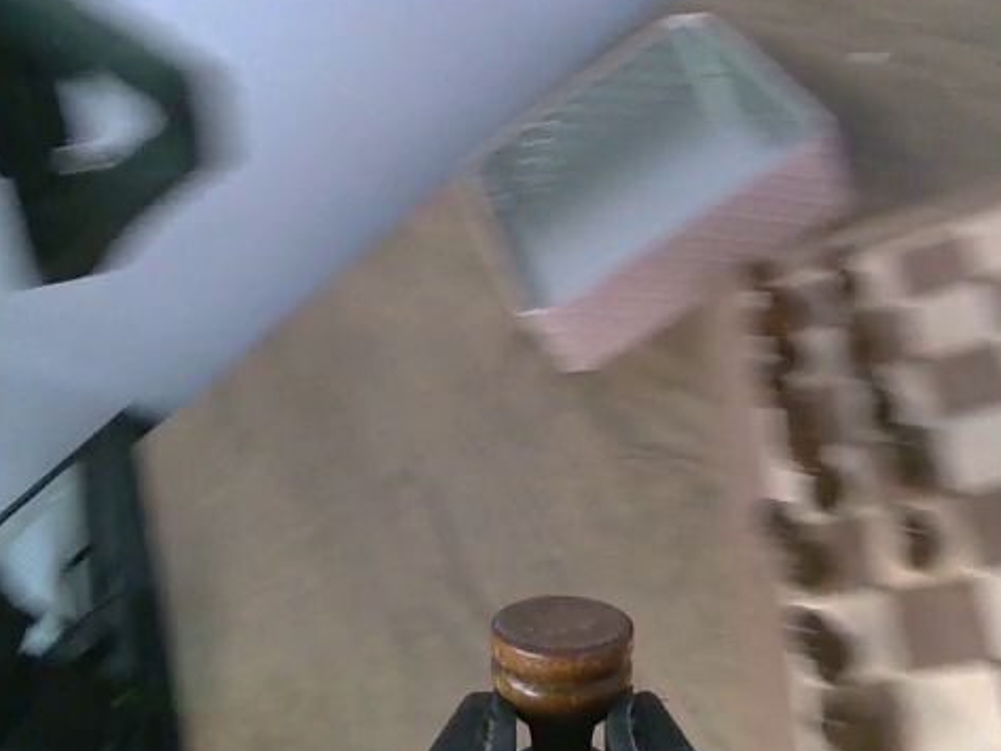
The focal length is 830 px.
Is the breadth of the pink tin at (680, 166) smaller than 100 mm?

No

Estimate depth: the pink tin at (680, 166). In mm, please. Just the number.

511

